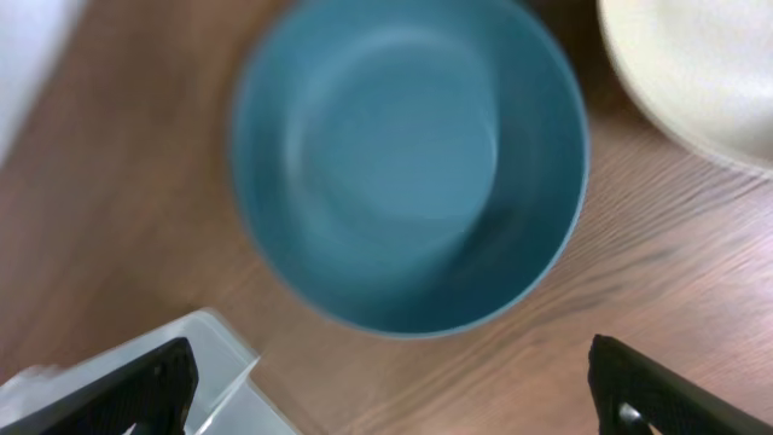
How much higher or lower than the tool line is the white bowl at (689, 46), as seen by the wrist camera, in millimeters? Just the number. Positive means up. +67
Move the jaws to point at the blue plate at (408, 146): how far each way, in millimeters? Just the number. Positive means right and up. [+16, +5]
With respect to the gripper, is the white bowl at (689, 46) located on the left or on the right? right
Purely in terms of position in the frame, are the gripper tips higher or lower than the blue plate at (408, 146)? lower
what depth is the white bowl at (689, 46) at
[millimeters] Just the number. 208
